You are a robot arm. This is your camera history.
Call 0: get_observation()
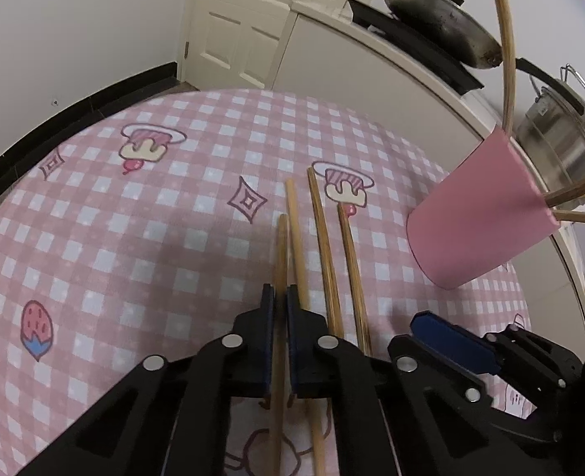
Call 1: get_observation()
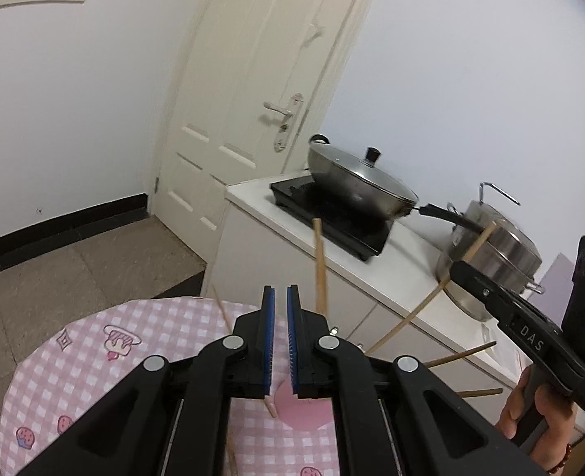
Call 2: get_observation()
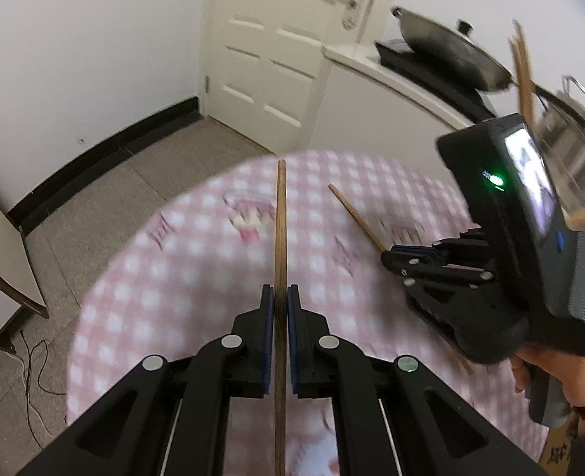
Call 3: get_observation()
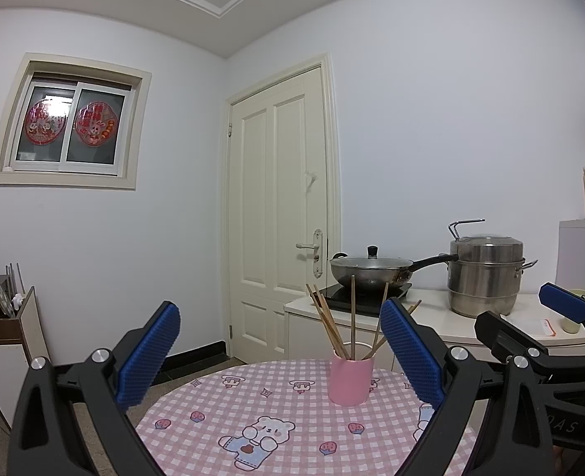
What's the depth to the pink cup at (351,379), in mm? 401 millimetres.
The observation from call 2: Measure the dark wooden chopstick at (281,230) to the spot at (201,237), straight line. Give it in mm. Estimated: 82 millimetres.
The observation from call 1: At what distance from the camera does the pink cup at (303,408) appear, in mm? The pink cup at (303,408) sits about 232 millimetres away.
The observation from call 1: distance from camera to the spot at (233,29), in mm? Somewhere near 906 millimetres.
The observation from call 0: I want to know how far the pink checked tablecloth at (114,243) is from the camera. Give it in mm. Looks like 116 millimetres.
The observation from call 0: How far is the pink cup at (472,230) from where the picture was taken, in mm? 135 millimetres from the camera.
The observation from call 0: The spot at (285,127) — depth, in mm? Estimated at 205 millimetres.
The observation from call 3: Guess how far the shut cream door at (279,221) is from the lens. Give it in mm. The camera is 1531 millimetres from the shut cream door at (279,221).
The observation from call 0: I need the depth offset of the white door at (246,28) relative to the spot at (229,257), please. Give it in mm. The white door at (246,28) is 716 millimetres farther back.
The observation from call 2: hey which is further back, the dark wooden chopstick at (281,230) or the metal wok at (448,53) the metal wok
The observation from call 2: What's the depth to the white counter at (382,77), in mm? 373 millimetres.
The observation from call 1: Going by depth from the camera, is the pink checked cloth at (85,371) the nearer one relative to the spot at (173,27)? Yes.
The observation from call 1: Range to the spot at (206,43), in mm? About 992 millimetres from the camera.
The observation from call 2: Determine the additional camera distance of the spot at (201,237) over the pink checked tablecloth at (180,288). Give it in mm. The spot at (201,237) is farther by 27 millimetres.
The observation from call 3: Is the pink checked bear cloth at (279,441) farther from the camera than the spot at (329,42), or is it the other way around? The farther one is the spot at (329,42).
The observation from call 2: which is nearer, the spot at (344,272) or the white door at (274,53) It looks like the spot at (344,272) is nearer.
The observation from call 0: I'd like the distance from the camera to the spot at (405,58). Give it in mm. About 290 millimetres from the camera.
